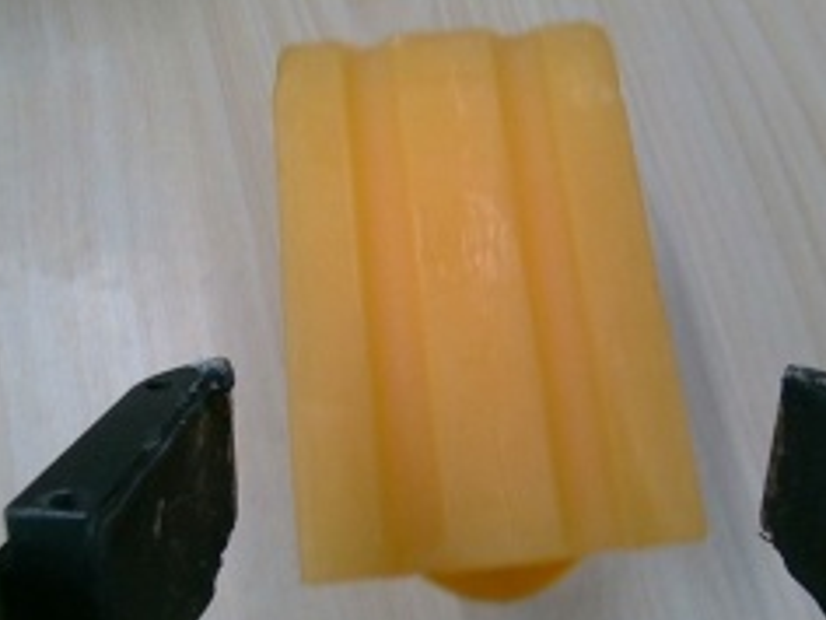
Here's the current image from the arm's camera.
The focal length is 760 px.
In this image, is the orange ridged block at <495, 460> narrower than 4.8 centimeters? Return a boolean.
false
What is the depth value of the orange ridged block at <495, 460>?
13.3 centimeters
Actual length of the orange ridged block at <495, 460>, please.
11.8 centimeters
